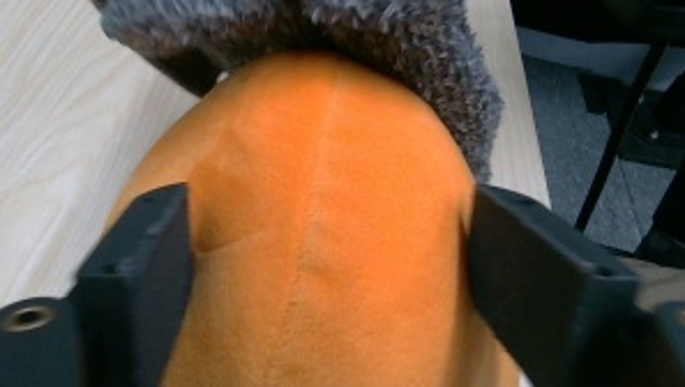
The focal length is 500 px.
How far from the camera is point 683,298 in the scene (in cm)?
34.3

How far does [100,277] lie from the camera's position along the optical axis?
0.06 meters

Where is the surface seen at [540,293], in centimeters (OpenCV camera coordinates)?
(3.0, 1.5, 7.9)

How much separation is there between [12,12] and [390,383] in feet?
1.16

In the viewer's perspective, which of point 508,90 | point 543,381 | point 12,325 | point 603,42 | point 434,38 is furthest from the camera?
point 603,42

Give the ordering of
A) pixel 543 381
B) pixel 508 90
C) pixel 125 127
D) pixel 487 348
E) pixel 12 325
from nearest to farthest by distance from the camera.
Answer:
pixel 12 325 → pixel 543 381 → pixel 487 348 → pixel 125 127 → pixel 508 90

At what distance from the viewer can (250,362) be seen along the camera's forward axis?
78 millimetres

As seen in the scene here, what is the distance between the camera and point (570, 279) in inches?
2.87

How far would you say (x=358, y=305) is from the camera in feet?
0.27

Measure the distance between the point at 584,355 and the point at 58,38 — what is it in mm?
331

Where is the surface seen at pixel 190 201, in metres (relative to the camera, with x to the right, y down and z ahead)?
(-0.030, 0.002, 0.095)

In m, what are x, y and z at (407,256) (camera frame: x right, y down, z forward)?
(0.011, 0.011, 0.090)

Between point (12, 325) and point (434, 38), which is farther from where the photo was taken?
point (434, 38)

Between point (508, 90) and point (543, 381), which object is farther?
point (508, 90)

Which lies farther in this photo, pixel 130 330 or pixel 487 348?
pixel 487 348

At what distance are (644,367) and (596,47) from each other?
155.0 cm

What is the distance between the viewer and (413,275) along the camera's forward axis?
0.09 metres

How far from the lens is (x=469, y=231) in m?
0.10

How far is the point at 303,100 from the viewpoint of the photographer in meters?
0.10

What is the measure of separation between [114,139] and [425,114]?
0.622 ft

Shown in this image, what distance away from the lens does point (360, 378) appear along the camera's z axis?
81 mm

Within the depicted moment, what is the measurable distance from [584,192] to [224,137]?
125.6cm

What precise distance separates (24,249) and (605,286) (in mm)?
216
